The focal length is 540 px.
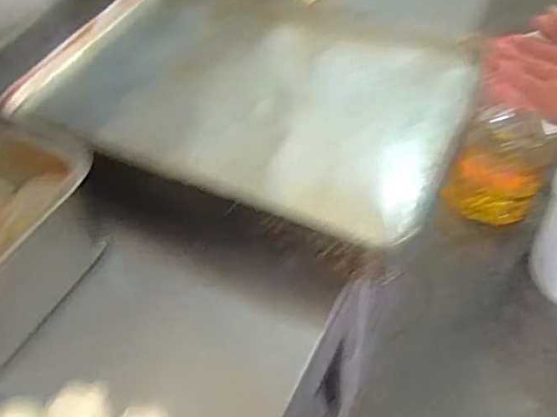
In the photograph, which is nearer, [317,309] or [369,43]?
[317,309]

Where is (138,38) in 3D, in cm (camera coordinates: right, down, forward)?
(-22.3, -27.2, 85.0)

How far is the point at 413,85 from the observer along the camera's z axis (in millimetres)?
762

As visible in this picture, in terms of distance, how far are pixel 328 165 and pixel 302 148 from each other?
0.045 m

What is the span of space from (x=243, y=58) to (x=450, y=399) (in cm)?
93.8

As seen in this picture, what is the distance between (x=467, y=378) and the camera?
1293 millimetres

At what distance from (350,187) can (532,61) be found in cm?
25.8

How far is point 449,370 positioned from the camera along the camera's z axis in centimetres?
129.9

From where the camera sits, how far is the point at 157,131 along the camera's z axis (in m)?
0.719

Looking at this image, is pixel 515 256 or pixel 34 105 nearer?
pixel 34 105

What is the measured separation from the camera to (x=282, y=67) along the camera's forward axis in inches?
32.63

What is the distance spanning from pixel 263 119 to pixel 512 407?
0.973 metres

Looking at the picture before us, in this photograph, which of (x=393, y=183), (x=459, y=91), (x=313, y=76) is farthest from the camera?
(x=313, y=76)

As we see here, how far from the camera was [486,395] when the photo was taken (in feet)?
4.195

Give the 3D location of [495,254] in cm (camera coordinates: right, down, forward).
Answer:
(63.4, 13.3, 158.0)

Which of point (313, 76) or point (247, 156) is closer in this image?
point (247, 156)

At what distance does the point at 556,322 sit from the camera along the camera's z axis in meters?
1.416

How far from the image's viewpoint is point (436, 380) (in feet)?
4.247

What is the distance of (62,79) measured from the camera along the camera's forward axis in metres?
0.794

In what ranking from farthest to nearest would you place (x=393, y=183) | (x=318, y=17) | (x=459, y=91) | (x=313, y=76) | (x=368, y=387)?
(x=368, y=387)
(x=318, y=17)
(x=313, y=76)
(x=459, y=91)
(x=393, y=183)

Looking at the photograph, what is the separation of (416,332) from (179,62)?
34.13 inches

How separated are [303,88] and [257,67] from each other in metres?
0.088

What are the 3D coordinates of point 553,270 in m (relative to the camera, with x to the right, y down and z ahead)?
(0.730, 0.163, 1.439)
